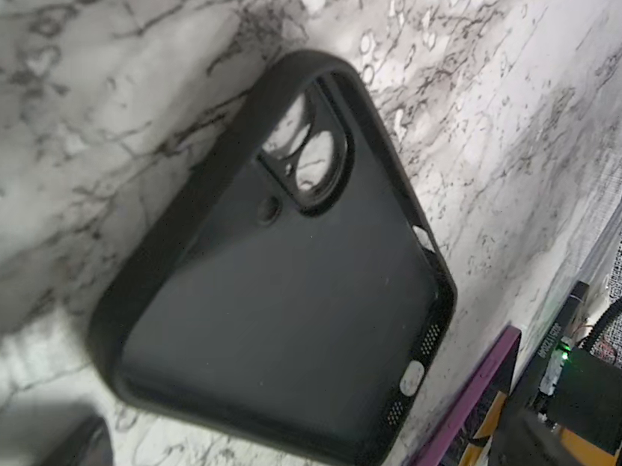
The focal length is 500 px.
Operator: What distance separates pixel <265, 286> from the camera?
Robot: 12.3 cm
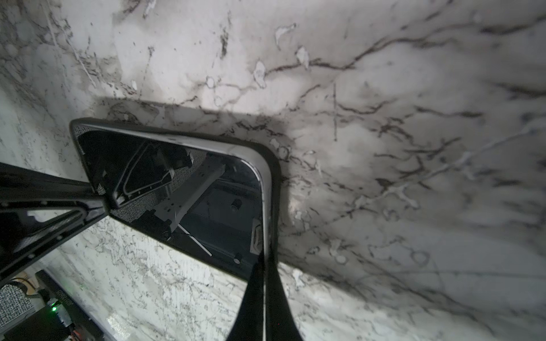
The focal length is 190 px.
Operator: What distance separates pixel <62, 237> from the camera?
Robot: 13.2 cm
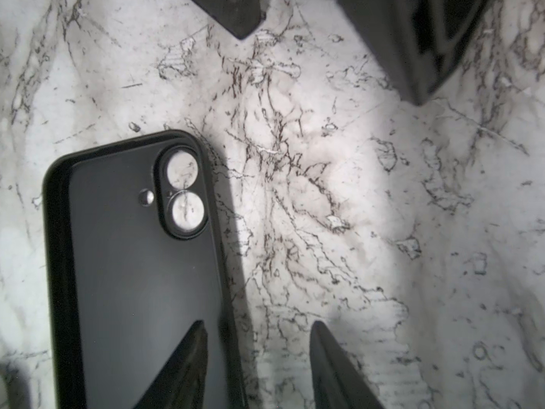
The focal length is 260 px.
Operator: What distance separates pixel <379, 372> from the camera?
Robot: 11.3 cm
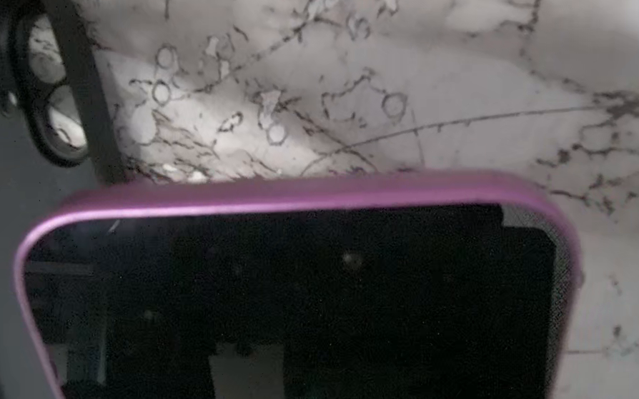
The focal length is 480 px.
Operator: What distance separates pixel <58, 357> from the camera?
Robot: 6.5 cm
